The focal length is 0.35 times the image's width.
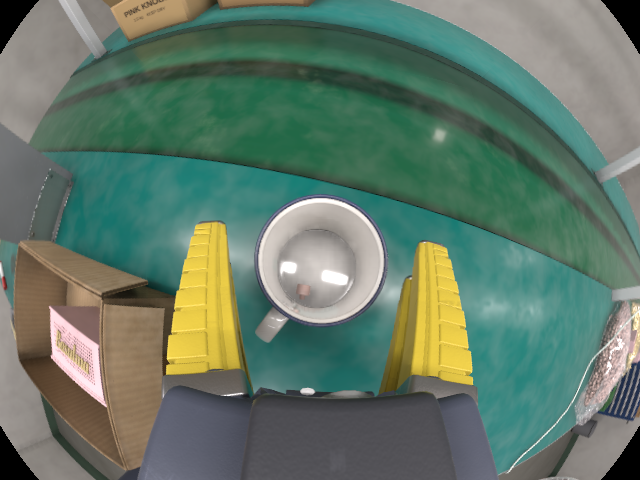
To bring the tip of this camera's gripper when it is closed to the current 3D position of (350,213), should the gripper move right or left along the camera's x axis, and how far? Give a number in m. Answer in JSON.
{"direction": "right", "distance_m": 0.021}

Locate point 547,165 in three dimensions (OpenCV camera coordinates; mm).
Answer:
(518, -170, 295)

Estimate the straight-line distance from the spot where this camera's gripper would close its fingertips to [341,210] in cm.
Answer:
3.9

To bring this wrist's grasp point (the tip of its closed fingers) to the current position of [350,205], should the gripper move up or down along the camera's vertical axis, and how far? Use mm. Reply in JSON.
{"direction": "up", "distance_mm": 36}

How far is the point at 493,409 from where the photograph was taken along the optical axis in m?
0.188

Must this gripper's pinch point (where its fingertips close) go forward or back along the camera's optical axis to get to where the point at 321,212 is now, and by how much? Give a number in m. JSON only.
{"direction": "forward", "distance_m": 0.028}

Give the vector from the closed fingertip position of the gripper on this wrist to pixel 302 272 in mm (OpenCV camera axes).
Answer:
(-18, 20, 69)

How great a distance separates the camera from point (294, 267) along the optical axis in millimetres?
216

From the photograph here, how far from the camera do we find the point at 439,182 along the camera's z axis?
25.3 cm

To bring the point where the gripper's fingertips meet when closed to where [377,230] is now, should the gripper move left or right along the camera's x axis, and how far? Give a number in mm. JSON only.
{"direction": "right", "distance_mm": 38}

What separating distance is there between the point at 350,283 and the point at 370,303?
7.9cm

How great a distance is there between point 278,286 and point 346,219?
0.082m

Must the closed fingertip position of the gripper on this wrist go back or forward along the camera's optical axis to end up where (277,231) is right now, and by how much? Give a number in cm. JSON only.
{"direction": "forward", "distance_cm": 1.9}

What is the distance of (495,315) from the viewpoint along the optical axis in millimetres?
219

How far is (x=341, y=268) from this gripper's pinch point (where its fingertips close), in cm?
7.6

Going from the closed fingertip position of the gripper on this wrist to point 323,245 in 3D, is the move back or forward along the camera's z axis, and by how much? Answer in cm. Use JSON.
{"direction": "forward", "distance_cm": 7.5}

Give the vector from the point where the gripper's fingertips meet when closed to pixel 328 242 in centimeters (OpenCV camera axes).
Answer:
(0.8, -0.9, 7.6)

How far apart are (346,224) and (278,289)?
7.8 cm

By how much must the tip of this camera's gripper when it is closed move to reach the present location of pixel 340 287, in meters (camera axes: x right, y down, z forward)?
(0.019, 0.035, 0.068)

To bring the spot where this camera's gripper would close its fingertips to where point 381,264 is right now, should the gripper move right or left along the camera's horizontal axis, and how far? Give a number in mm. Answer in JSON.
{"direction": "right", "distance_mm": 41}
